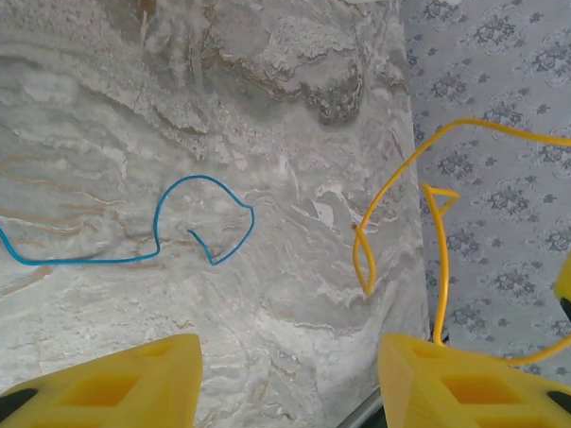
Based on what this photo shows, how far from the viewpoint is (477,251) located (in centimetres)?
54.2

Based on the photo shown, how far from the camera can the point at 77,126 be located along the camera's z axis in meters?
0.19

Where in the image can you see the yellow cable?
(392, 179)

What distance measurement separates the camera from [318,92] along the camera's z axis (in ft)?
1.14

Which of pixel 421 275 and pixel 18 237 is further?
pixel 421 275

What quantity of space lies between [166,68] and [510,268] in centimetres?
51.1

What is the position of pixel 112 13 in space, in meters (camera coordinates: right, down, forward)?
(-0.097, -0.112, 0.204)

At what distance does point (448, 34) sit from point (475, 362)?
58.0 centimetres

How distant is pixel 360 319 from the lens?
38.6 centimetres

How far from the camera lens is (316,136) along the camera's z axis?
0.34 m

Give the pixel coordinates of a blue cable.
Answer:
(200, 240)

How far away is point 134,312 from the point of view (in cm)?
20.7

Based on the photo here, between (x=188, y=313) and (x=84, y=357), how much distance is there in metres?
0.06

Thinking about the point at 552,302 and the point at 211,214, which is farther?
the point at 552,302

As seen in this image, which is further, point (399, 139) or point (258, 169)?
point (399, 139)

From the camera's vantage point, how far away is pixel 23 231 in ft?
0.56

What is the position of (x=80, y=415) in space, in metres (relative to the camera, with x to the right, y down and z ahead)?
(-0.033, 0.032, 0.059)

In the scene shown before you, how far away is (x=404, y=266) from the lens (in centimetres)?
47.2

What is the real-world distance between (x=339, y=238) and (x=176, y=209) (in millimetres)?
182
